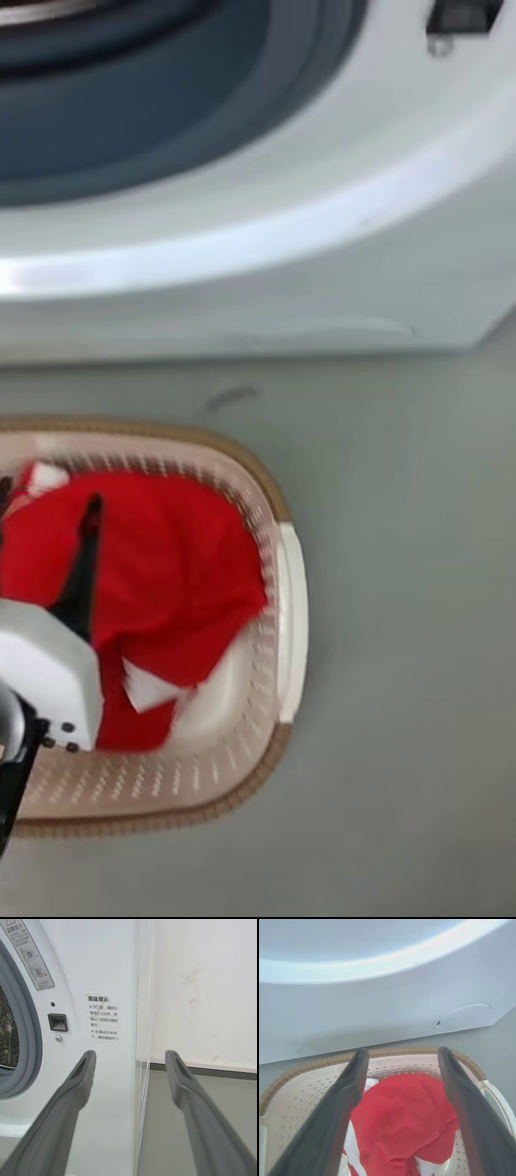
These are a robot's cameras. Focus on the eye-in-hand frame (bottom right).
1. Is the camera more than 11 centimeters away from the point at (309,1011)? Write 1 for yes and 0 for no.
1
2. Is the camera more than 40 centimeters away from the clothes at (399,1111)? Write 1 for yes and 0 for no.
0
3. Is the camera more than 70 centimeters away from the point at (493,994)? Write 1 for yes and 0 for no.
0
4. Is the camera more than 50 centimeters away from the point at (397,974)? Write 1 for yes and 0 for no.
0
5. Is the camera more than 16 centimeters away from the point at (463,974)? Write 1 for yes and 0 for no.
1
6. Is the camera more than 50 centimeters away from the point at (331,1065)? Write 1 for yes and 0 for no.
0
